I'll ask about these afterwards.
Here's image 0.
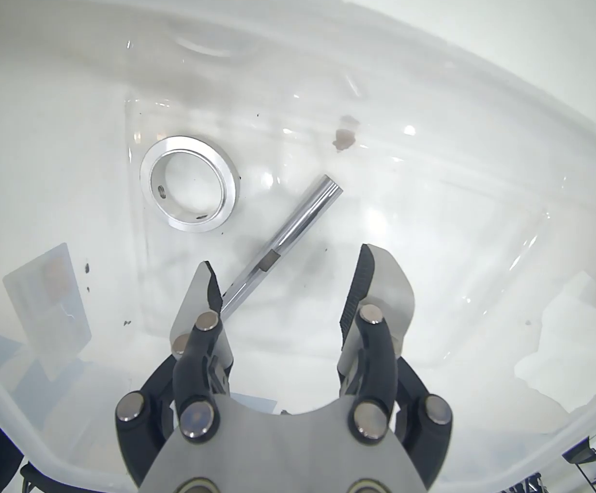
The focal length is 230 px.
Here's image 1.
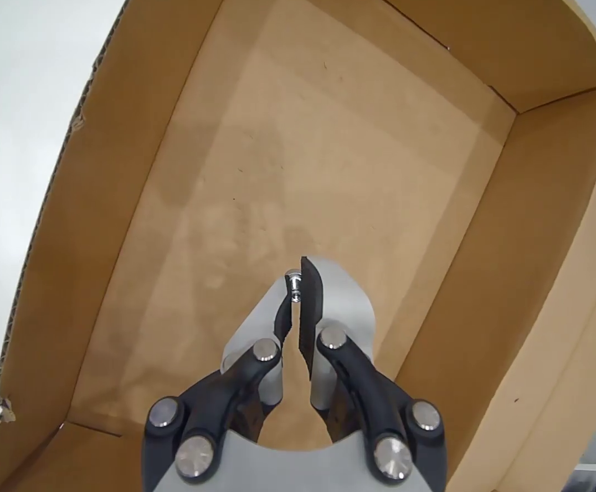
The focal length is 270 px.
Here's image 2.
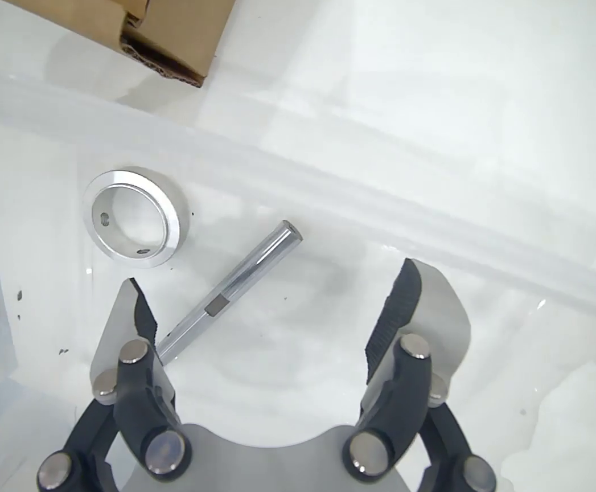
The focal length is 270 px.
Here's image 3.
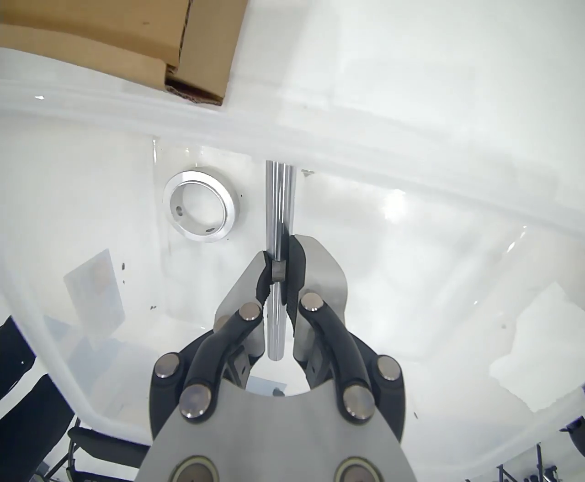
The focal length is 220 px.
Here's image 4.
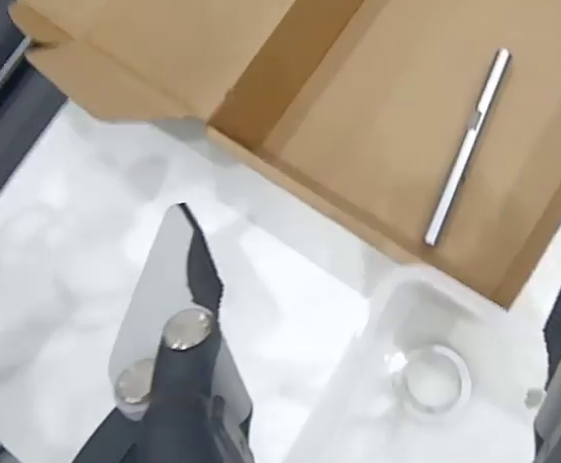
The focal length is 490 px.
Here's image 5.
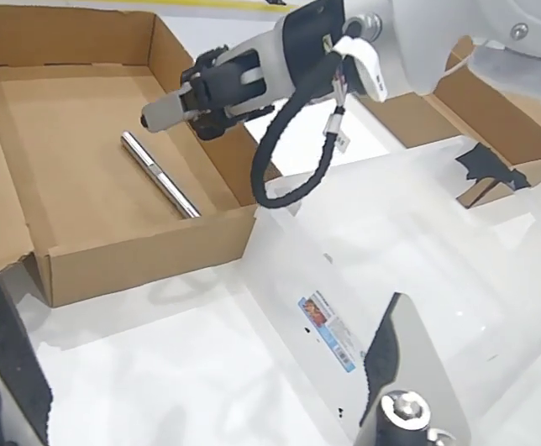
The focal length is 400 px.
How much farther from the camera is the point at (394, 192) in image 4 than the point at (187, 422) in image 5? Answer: 8.5 cm.
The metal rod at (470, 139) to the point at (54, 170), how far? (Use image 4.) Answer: Around 32.0 cm.
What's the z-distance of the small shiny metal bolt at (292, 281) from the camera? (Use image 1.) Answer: Around 11.6 cm.
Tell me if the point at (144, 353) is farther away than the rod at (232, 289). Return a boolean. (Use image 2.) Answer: False
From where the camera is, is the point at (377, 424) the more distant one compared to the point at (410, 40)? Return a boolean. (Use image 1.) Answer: False
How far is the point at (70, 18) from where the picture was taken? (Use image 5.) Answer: Around 43.7 cm.
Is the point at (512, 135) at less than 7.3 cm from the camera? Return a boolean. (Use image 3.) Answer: False
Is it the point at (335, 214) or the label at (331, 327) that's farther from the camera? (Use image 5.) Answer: The point at (335, 214).
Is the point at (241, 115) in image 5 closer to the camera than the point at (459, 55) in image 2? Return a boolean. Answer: False
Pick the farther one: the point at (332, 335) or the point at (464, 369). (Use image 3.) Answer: The point at (464, 369).
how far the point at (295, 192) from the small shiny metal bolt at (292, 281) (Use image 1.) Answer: Around 6.6 cm.
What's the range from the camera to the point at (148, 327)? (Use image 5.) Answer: Around 28.9 cm.
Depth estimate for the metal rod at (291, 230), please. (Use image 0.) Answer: Around 15.4 cm.
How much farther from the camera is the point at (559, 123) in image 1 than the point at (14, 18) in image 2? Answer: 4.4 cm.
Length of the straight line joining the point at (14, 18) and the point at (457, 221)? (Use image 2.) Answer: Around 24.0 cm.
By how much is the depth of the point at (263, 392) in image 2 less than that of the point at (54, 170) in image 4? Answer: 22.7 cm.
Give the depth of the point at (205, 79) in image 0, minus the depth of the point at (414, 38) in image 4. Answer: -23.3 cm.
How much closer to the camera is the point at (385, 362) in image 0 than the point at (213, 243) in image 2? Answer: 8.3 cm.
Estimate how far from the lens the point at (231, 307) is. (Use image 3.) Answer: Around 8.9 cm.
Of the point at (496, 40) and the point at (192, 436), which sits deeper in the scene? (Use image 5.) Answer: The point at (192, 436).
